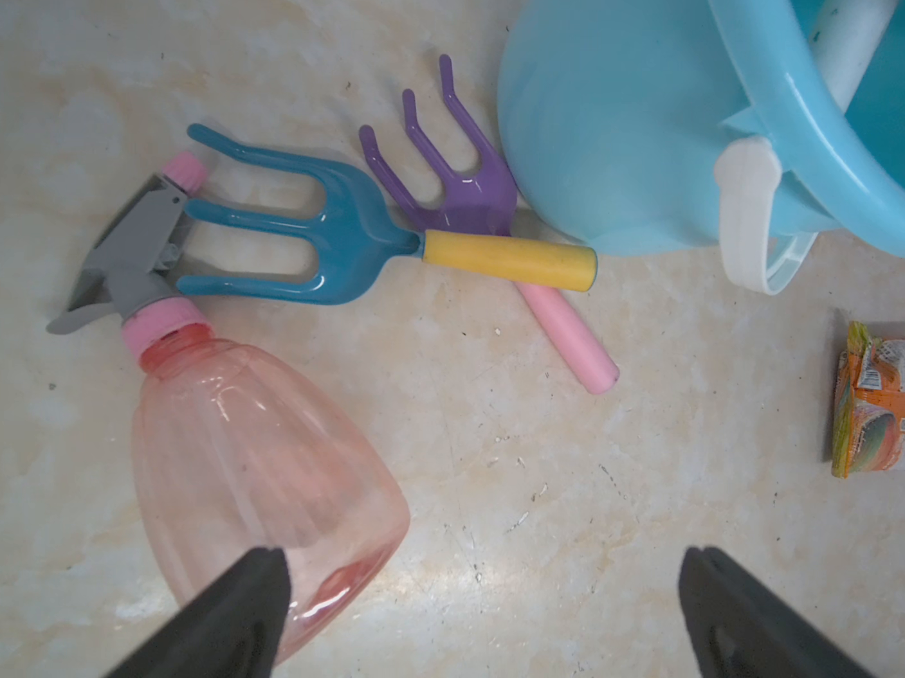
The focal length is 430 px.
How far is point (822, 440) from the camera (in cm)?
40.0
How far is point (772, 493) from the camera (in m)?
0.370
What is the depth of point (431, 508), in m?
0.253
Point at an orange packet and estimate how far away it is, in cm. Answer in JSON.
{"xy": [887, 390], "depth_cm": 37.9}
